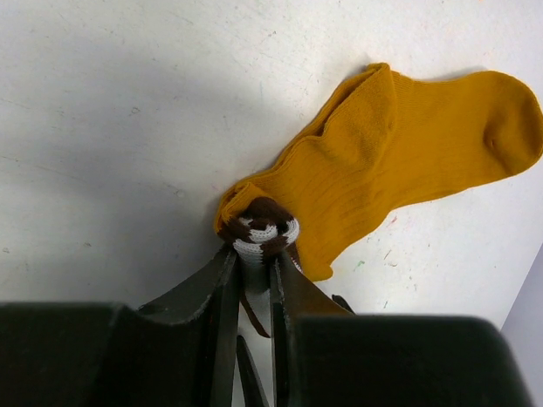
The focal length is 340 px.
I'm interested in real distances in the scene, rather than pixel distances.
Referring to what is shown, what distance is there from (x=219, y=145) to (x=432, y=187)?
0.170 metres

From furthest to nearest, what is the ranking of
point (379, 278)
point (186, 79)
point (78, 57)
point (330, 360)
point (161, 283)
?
point (379, 278) > point (161, 283) > point (186, 79) > point (78, 57) > point (330, 360)

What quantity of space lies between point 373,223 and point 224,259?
4.43 inches

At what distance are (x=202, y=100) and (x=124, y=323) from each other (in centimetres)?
10.3

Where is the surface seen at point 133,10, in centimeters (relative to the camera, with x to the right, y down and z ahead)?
(-4.2, -5.8, 10.2)

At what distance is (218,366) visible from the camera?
2.94 inches

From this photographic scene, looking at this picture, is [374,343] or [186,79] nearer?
[374,343]

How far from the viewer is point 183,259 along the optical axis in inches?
5.58

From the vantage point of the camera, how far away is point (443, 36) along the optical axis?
20.2 centimetres

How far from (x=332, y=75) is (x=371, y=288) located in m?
0.159

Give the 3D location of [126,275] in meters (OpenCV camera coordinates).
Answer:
(-0.055, 0.027, 0.129)

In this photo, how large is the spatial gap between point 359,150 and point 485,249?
12.10 inches

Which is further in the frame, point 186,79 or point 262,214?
point 262,214

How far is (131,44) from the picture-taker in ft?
0.343

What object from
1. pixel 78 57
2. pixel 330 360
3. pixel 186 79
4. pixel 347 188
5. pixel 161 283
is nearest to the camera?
pixel 330 360

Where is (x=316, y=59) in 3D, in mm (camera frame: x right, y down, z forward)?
(20, -63, 150)

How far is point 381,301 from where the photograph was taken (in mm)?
268

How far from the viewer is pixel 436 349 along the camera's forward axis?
0.105ft

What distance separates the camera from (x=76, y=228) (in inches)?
4.42

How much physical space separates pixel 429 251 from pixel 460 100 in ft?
0.425

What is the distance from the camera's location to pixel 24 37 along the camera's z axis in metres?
0.089

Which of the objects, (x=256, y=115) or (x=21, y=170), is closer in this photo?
(x=21, y=170)

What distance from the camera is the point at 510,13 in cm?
24.2
